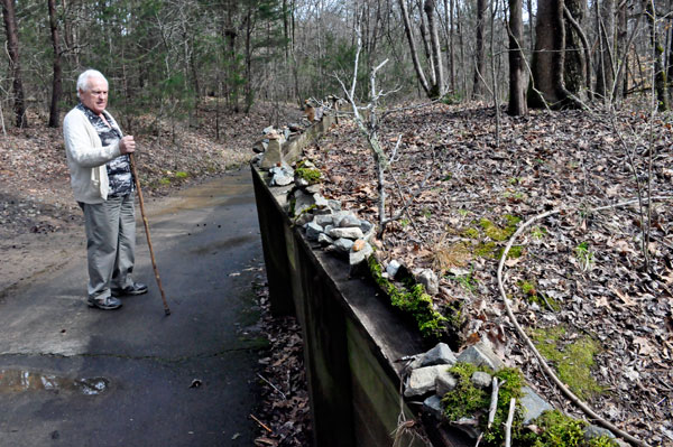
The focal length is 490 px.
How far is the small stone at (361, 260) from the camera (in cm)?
238.5
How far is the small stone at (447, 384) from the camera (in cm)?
149.4
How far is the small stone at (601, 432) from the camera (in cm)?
131.9
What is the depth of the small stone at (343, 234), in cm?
270.7
